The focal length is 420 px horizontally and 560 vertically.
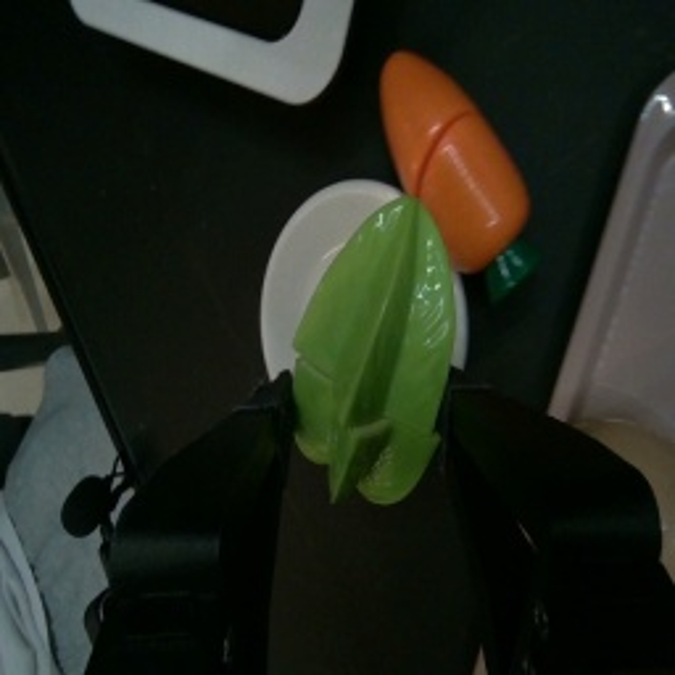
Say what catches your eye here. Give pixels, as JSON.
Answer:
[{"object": "small plate", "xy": [299, 286]}, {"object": "white tray", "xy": [243, 38]}, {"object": "starfruit", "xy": [375, 352]}]

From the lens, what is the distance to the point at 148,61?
0.29m
